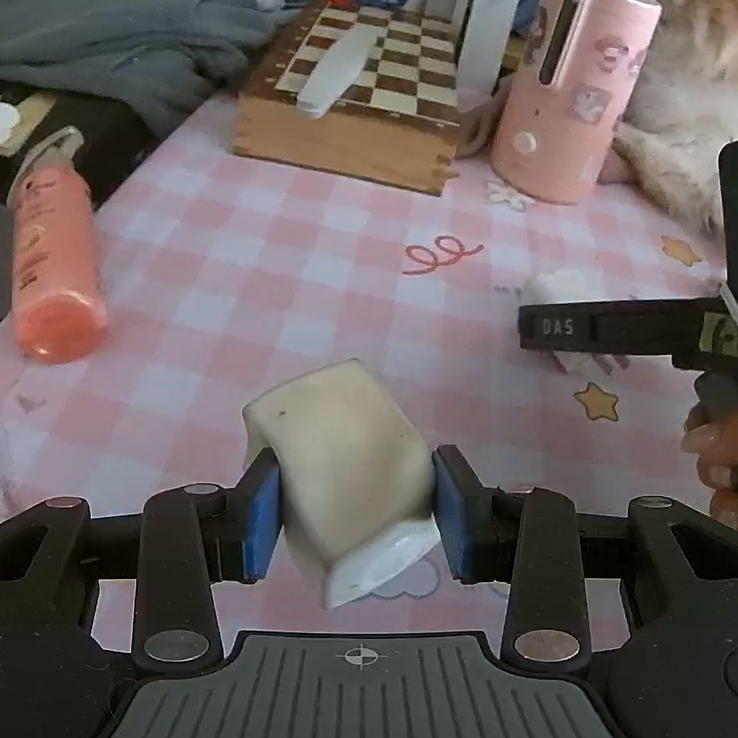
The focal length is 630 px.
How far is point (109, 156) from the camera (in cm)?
37.8
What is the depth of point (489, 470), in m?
0.263
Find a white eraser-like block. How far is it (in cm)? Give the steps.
Position in the image: (354, 463)
Endpoints: (300, 377), (396, 575)
Span in the image = √((396 - 300)² + (575 - 377)²) = 220 px
Physical span ≈ 5.2 cm
Distance from the camera = focal length · physical span / span in the image = 630 · 5.2 / 220 = 14.9 cm
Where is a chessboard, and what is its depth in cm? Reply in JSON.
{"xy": [392, 130], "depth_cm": 39.1}
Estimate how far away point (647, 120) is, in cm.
48.1
